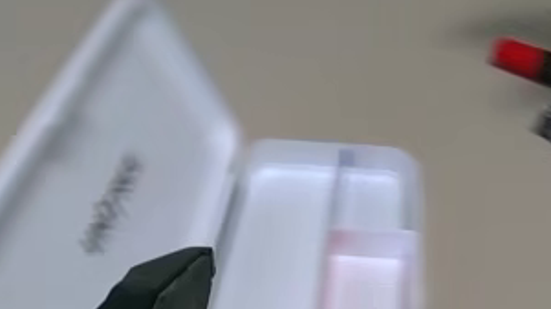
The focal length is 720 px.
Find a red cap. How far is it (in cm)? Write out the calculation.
Pixel: (511, 55)
Endpoints: (492, 49), (541, 66)
Apparent span = sqrt((541 - 492)^2 + (66 - 49)^2) = 52 px
True span: about 3.3 cm
Depth = focal length * true span / apparent span = 720 * 3.3 / 52 = 45.7 cm
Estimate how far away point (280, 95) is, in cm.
41.8
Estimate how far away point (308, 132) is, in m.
0.392
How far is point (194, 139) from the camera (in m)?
0.325
